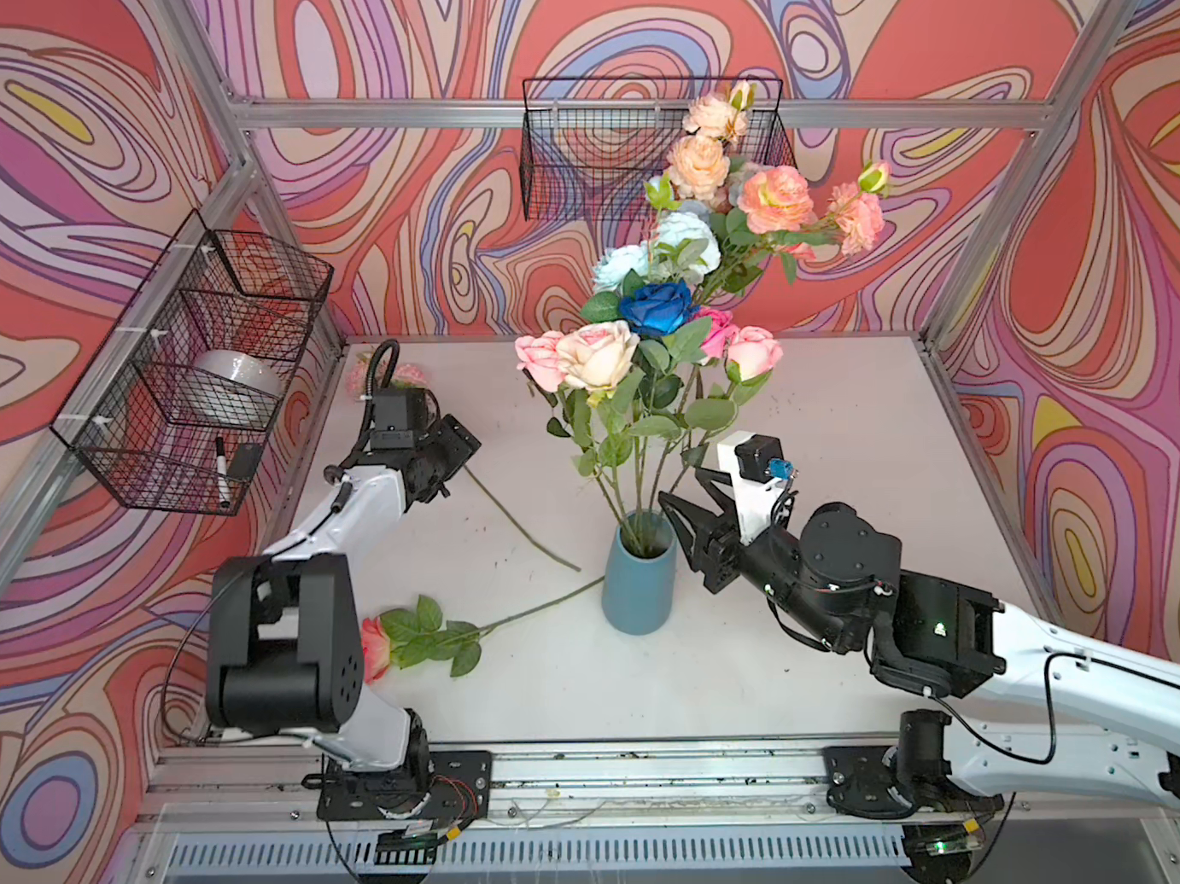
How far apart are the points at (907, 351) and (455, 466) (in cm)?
91.7
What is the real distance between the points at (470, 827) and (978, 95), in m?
1.209
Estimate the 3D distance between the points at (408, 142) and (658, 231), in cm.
55.3
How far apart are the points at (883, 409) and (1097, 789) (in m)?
0.689
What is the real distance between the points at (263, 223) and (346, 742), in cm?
83.3
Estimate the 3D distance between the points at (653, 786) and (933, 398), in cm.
81.9
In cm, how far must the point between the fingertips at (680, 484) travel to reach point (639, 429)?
6.9
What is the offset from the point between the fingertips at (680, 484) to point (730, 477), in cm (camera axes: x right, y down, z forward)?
3.1, -1.9, -10.1
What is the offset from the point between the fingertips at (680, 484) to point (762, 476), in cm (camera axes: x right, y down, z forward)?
5.3, -2.3, -12.3
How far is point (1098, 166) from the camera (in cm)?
86.7
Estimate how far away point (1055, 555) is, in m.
0.950
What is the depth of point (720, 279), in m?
0.801
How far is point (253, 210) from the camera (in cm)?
100.0
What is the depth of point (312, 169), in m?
0.998
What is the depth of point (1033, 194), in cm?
100.8
